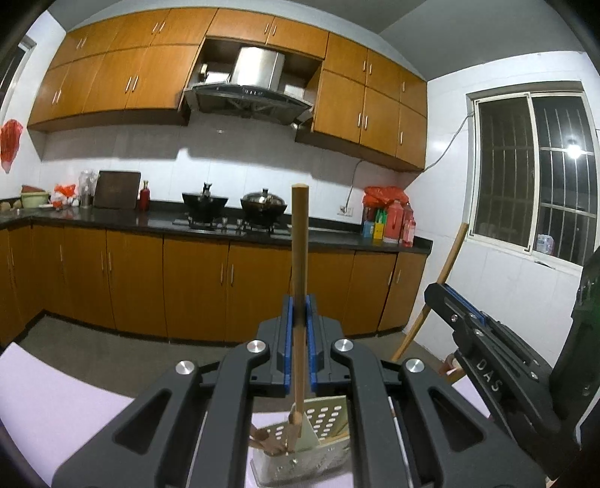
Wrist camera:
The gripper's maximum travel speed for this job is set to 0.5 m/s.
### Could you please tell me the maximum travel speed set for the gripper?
0.5 m/s.

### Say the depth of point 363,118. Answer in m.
Roughly 1.54 m

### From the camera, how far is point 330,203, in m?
Roughly 2.01 m

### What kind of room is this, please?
A kitchen.

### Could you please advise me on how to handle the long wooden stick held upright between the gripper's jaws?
Keep a steady grip on it and lift it straight up so that it doesn't catch on the things around it.

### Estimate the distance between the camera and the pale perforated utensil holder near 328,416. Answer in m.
Roughly 0.23 m

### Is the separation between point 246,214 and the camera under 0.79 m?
No

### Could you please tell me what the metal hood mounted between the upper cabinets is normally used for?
It is normally used to draw away smoke, steam and smells from cooking.

